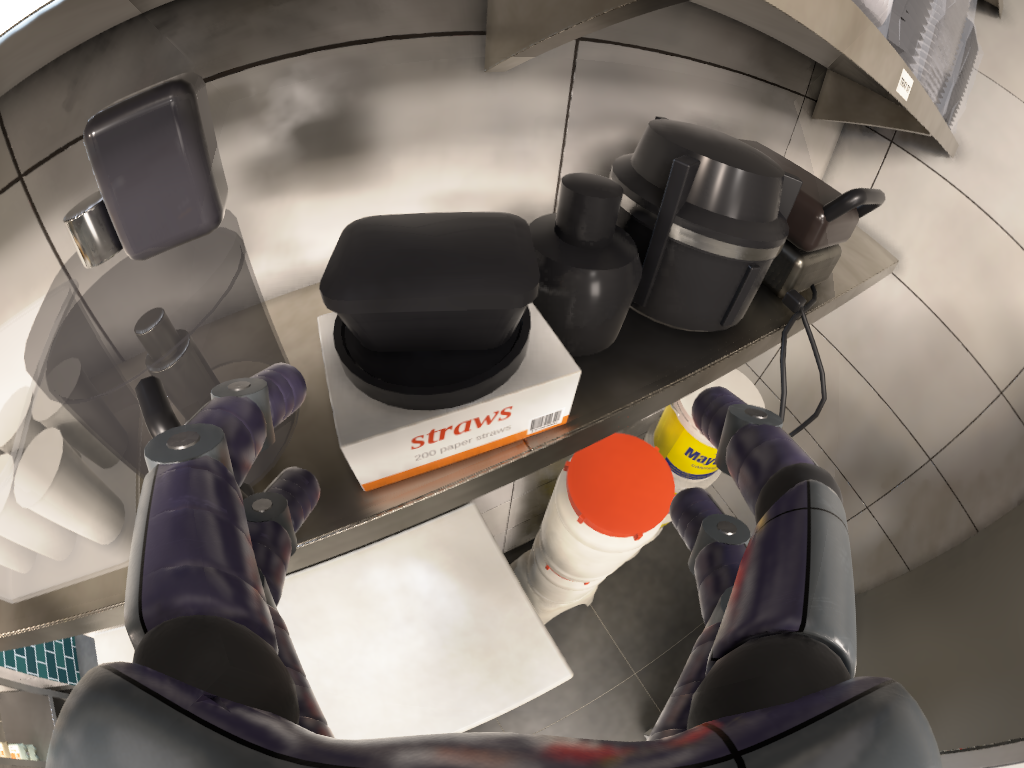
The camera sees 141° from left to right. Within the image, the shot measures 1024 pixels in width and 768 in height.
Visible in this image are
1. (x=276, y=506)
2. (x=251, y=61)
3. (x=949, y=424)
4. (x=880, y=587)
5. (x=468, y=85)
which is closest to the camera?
(x=276, y=506)

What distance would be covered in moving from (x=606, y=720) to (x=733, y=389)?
1437mm

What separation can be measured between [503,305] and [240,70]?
325mm

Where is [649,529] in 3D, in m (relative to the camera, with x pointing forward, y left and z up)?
(0.786, -0.281, -0.298)

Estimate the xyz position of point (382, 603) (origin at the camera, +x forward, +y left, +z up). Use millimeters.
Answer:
(854, 304, -515)

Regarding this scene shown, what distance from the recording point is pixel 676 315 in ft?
1.32

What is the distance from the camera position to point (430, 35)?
11.62 inches

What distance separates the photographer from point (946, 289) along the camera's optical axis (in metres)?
0.59

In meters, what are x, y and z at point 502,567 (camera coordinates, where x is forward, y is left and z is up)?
(0.937, 0.023, -0.441)

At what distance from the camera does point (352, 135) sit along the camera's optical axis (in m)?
0.34

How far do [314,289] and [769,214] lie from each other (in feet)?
1.60

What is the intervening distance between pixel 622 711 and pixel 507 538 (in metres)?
0.93

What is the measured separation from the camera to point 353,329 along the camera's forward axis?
245 mm

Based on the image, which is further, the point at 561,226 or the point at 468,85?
the point at 468,85

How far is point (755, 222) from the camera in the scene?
12.74 inches

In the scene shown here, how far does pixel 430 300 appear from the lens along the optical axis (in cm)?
22.3

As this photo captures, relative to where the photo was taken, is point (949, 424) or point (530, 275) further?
point (949, 424)

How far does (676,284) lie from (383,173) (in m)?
0.32

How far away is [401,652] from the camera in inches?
30.87

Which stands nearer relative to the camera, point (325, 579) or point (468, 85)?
point (468, 85)

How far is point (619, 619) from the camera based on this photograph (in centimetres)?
159.2

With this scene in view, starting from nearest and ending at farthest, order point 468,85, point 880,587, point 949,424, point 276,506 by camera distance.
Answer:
point 276,506 < point 468,85 < point 949,424 < point 880,587

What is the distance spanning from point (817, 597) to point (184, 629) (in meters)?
0.08
